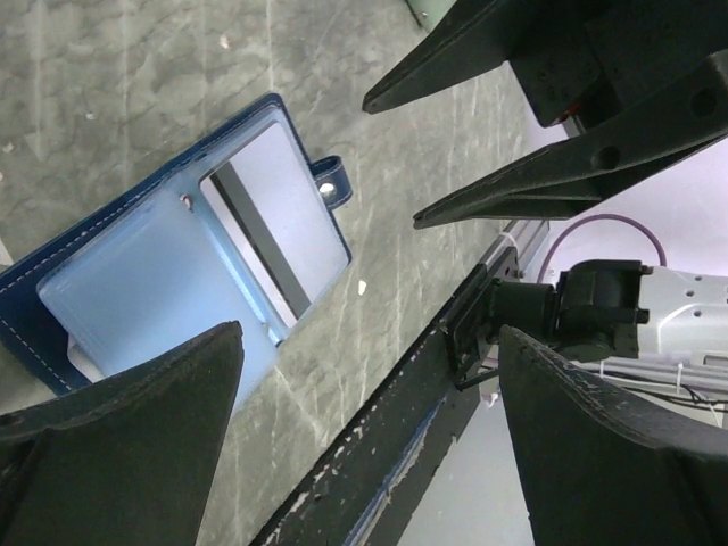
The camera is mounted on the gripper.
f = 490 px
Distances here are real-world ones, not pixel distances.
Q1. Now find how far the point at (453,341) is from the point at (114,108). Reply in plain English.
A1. I get 319 millimetres.

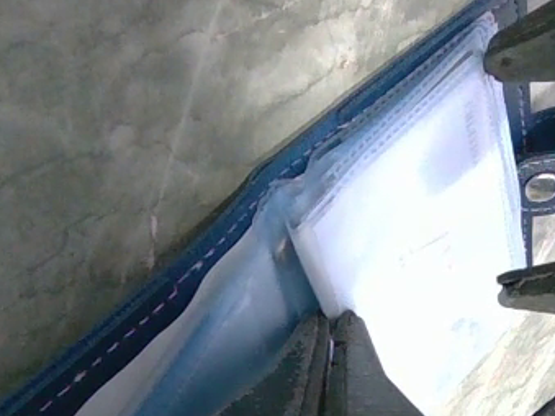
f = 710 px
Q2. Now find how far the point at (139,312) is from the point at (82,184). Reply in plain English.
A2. I get 22 millimetres.

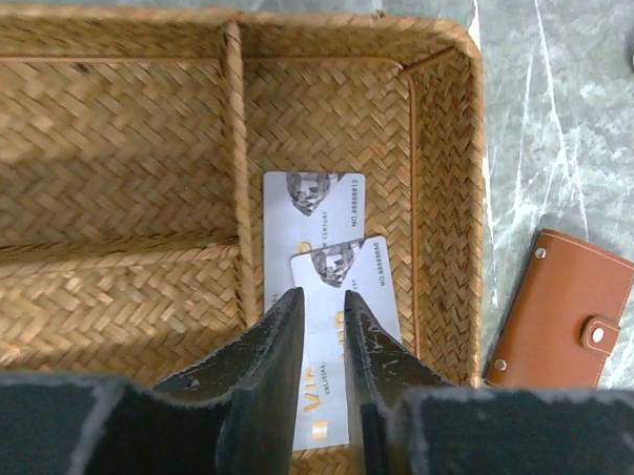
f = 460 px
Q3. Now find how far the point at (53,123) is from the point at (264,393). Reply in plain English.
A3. I get 186 millimetres.

